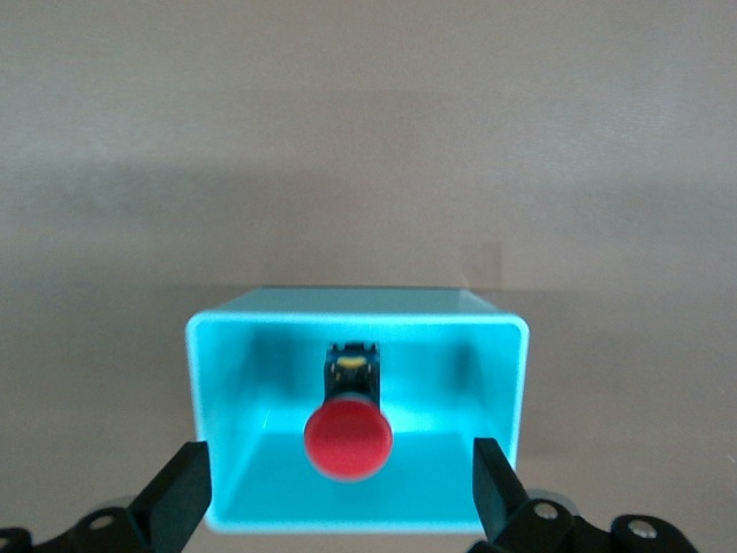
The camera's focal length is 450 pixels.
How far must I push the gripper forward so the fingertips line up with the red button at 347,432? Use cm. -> 1.7 cm
